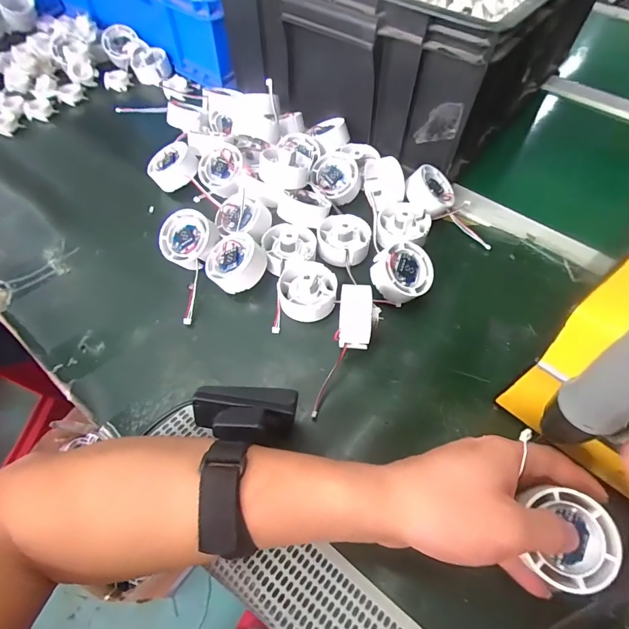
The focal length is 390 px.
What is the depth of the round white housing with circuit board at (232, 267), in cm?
36.9
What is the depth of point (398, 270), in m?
0.357
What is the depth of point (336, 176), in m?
0.431
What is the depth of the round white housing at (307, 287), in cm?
36.2
